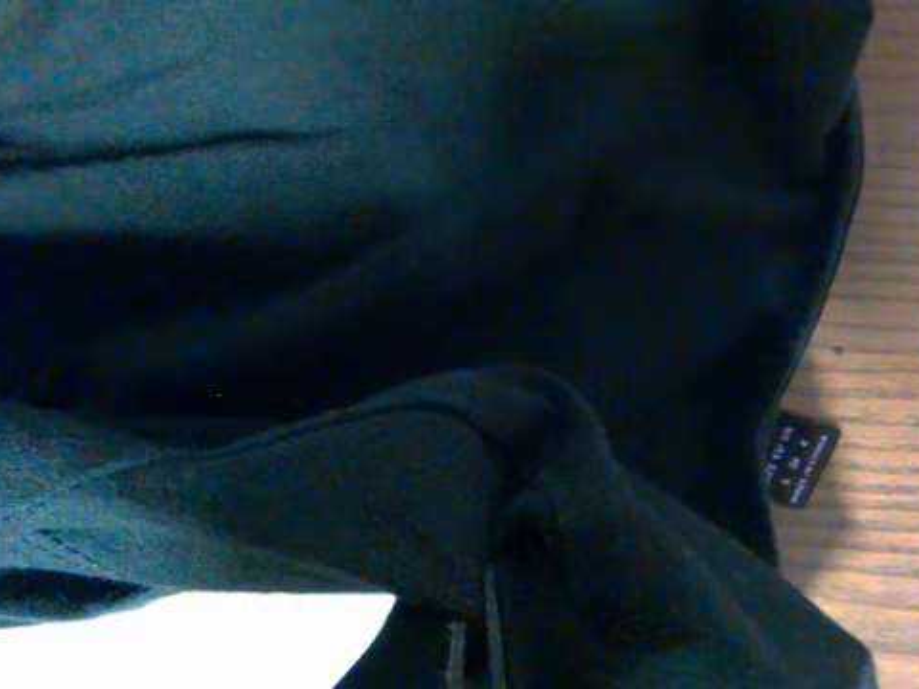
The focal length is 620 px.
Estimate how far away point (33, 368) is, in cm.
14.2
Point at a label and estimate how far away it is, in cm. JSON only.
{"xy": [803, 439], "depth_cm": 13.7}
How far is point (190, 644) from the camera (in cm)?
15.5
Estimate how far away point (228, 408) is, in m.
0.143
